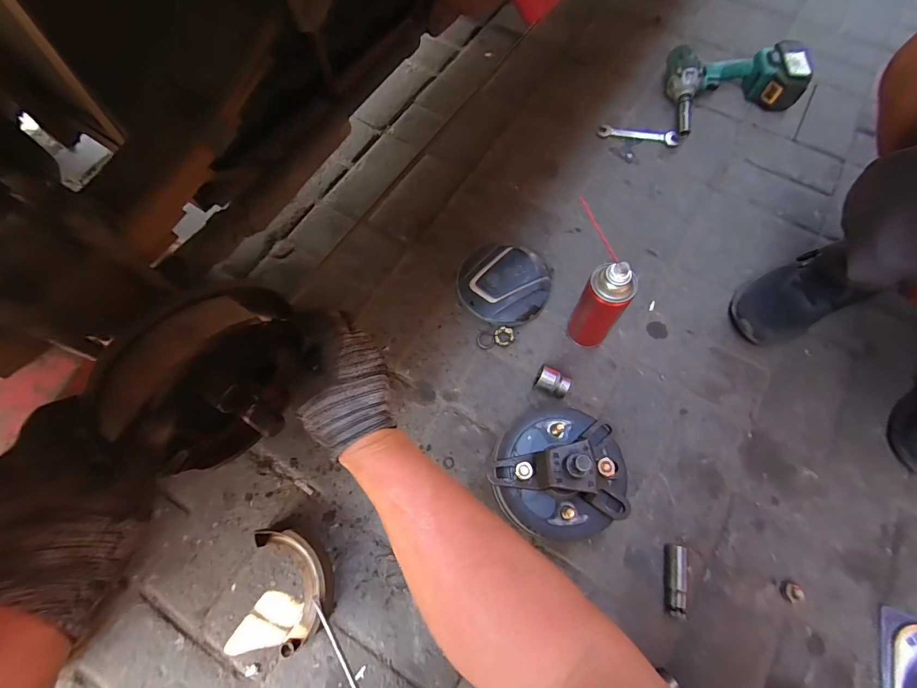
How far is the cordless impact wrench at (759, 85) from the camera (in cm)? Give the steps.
Edge pixels: (664, 93), (810, 56)
Real size parallel to the image plane ≈ 29.5 cm
Apparent size = √((810 - 664)² + (93 - 56)²) = 151 px
Focal length ≈ 400 px
Depth = focal length · real size / apparent size = 400 · 29.5 / 151 = 78.1 cm
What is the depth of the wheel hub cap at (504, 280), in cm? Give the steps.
Edge pixels: (456, 285), (551, 285)
Real size parallel to the image plane ≈ 15.3 cm
Apparent size = 551 - 456 = 95 px
Depth = focal length · real size / apparent size = 400 · 15.3 / 95 = 64.4 cm
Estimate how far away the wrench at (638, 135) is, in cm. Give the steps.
Edge pixels: (598, 128), (680, 140)
Real size parallel to the image plane ≈ 16.0 cm
Apparent size = √((680 - 598)² + (140 - 128)²) = 83 px
Depth = focal length · real size / apparent size = 400 · 16.0 / 83 = 77.1 cm
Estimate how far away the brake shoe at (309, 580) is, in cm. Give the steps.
Edge pixels: (264, 528), (293, 654)
Real size parallel to the image plane ≈ 15.6 cm
Apparent size = √((293 - 264)² + (654 - 528)²) = 129 px
Depth = focal length · real size / apparent size = 400 · 15.6 / 129 = 48.4 cm
